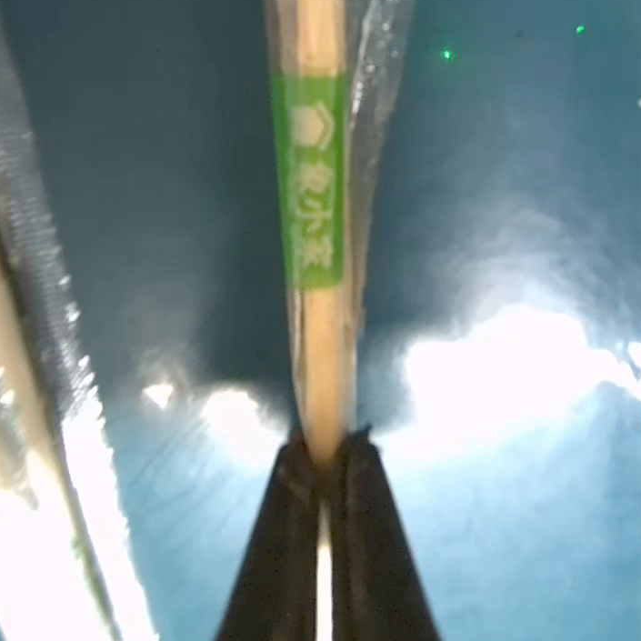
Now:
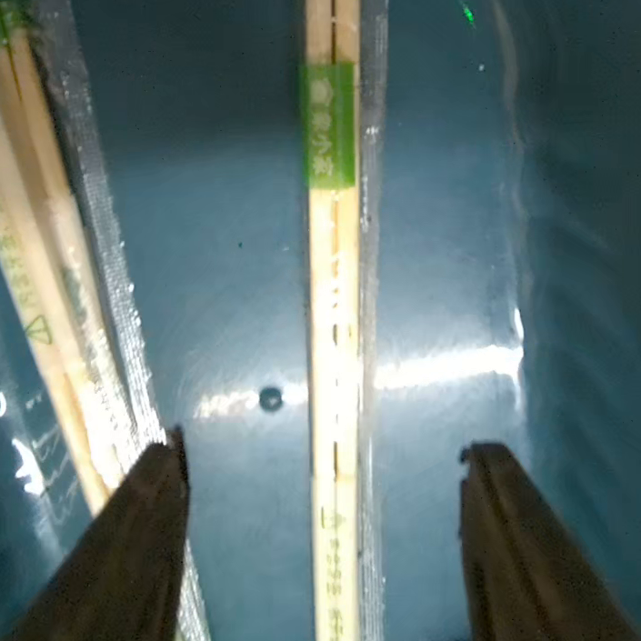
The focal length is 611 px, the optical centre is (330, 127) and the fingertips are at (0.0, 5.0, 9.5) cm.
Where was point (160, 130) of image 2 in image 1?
[142, 179]
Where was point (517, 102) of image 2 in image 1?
out of view
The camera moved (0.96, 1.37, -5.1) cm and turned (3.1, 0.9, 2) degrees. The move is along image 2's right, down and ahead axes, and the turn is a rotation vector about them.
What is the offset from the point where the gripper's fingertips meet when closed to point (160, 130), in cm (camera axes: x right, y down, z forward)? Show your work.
Same point in image 1: (142, 179)
Lens distortion: small
Corrected for the turn = (142, 179) rotated by (-3.1, -0.9, -2) degrees = (133, 220)
Disparity in y = 220 - 130 = 90 px
Pixels from centre = 220 - 127 = 93 px
Depth = (focal length * move down - pixels from centre * move ahead) / disparity = (611 * 1.37 - 93 * (-5.1)) / 90 = (837.07 - (-474.3)) / 90 = 1311.37 / 90 = 14.6 cm
Right of the camera = (x - centre x) * depth / focal length = (160 - 330) * 14.6 / 611 = -4.1 cm
Down from the camera = (y - centre y) * depth / focal length = (130 - 127) * 14.6 / 611 = 0.1 cm
From the fingertips = (right, down, depth) - fingertips = (-4.1, 0.1, 14.6) - (0.0, 5.0, 9.5) = (-4.1, -4.9, 5.1) cm
Between the fingers? no
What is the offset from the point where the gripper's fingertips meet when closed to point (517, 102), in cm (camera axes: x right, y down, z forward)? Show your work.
Same point in image 1: out of view, so can't triangulate
Depth by eye ~ 14.0 cm
Right of the camera = (x - centre x) * depth / focal length = (517 - 330) * 14.0 / 611 = 4.3 cm
Down from the camera = (y - centre y) * depth / focal length = (102 - 127) * 14.0 / 611 = -0.6 cm
From the fingertips = (right, down, depth) - fingertips = (4.3, -0.6, 14.0) - (0.0, 5.0, 9.5) = (4.3, -5.6, 4.5) cm
Between the fingers? no
